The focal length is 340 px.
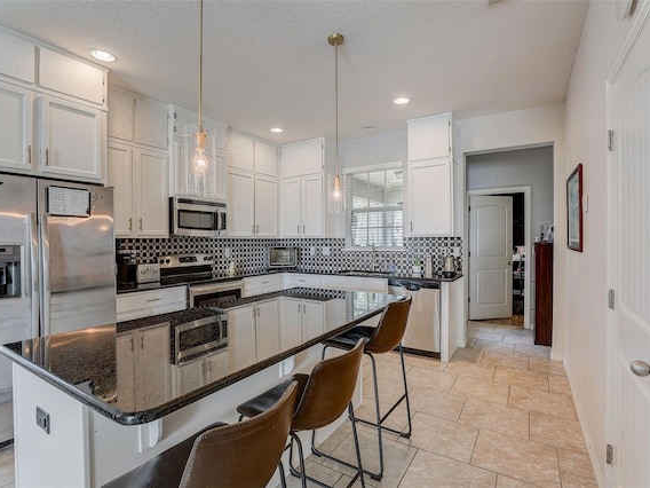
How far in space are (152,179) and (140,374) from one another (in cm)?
288

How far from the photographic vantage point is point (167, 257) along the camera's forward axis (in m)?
3.72

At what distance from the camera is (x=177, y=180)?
3.59 m

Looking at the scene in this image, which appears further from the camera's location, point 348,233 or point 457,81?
point 348,233

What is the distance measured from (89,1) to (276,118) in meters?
2.12

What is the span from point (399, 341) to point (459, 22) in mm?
2095

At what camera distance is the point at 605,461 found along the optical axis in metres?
1.66

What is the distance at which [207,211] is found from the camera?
3.89 m

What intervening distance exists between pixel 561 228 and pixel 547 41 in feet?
6.12

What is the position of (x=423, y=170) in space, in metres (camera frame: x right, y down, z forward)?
(1.17, -0.87, 4.01)

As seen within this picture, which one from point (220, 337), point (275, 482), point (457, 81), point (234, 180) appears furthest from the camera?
point (234, 180)

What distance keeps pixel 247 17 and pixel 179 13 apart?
1.38 feet

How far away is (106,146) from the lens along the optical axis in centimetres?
290

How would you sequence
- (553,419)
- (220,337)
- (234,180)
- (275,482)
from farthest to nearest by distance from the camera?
(234,180) > (553,419) > (275,482) > (220,337)

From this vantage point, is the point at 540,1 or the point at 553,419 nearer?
the point at 540,1

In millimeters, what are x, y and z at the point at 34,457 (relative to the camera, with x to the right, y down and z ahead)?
(-1069, 786, 1247)

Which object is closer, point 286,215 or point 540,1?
point 540,1

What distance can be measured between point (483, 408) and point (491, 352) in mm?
1486

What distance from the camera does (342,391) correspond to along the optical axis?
53.4 inches

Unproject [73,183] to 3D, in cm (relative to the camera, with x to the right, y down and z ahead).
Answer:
(-190, -45, 257)

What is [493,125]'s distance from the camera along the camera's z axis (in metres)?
3.92

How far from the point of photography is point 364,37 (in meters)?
2.37

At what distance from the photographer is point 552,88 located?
3208 mm
